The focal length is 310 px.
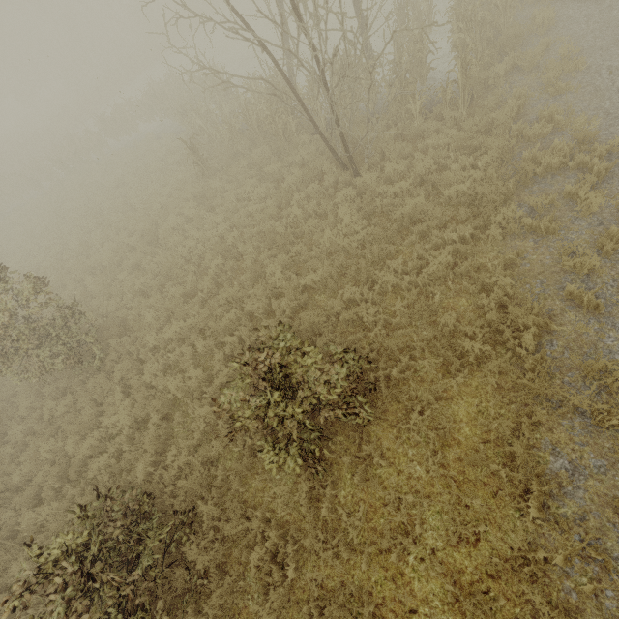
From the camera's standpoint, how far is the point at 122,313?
10.9 m

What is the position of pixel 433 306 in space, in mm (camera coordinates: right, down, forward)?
(2414, -66, 6012)

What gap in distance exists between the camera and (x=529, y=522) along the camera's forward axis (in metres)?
4.14

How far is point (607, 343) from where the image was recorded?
191 inches

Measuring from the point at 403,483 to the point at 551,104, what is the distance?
885 cm

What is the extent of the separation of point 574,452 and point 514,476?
89 centimetres

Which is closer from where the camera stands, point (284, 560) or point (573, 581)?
point (573, 581)

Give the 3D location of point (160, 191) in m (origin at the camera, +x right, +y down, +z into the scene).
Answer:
(-6.92, -5.44, 14.33)

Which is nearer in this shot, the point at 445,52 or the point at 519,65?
the point at 519,65

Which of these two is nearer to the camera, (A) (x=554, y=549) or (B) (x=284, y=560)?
(A) (x=554, y=549)

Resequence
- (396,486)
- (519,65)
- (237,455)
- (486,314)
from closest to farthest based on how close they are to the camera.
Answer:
(396,486) < (486,314) < (237,455) < (519,65)

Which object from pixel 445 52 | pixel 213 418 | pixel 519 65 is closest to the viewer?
pixel 213 418

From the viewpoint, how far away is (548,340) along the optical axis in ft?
17.1

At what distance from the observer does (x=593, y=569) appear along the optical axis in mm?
3785

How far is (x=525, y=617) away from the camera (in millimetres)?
3891

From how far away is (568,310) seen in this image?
522 centimetres

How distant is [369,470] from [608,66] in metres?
11.2

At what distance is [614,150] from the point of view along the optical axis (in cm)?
643

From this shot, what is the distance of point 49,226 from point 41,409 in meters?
13.2

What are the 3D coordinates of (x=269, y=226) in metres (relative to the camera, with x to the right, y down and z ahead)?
(-1.25, -2.57, 9.61)

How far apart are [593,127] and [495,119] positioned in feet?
7.79

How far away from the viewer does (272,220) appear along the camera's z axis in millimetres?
9656
